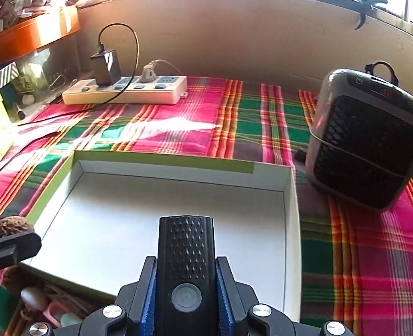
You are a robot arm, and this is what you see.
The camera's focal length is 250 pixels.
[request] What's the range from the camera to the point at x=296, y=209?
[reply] around 7.4in
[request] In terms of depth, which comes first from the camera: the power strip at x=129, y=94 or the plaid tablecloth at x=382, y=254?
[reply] the plaid tablecloth
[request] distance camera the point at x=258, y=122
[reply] around 14.1in
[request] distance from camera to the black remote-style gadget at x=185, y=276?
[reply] around 3.9in
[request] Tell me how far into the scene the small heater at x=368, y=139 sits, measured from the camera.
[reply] around 7.3in
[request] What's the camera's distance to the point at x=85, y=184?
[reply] around 10.3in
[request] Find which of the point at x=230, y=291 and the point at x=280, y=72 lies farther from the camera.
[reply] the point at x=280, y=72
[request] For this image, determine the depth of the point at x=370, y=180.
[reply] around 7.9in
